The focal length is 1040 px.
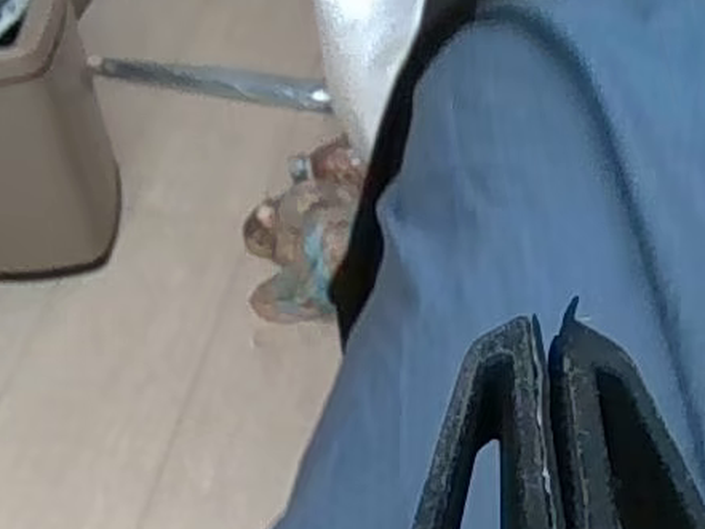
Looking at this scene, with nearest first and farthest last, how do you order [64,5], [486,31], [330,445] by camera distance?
[330,445], [486,31], [64,5]

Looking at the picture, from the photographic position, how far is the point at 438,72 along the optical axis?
595 millimetres

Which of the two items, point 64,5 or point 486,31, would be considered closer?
point 486,31

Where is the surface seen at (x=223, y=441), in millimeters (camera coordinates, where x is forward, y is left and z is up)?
(1124, 139, -194)

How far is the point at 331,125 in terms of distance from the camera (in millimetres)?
1492

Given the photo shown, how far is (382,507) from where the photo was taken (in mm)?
393

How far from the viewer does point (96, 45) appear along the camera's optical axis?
1.646 metres

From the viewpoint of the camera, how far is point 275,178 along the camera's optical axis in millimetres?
1425

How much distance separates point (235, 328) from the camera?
4.069ft

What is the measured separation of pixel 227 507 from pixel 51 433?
22.0 centimetres

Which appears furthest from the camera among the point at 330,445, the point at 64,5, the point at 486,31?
the point at 64,5

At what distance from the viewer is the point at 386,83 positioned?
106.7cm

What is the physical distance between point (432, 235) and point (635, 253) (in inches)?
3.85

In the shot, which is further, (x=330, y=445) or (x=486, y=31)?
(x=486, y=31)

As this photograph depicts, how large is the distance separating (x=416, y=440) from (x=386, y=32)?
0.706 m

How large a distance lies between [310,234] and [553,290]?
837mm

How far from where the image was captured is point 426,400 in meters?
0.406

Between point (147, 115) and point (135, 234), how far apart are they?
0.239 meters

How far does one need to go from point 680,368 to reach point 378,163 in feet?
1.033

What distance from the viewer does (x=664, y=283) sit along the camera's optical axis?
414mm

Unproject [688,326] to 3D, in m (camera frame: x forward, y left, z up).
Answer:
(0.399, -0.132, -0.025)

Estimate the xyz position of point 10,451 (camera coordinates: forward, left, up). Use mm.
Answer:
(1132, 365, -203)
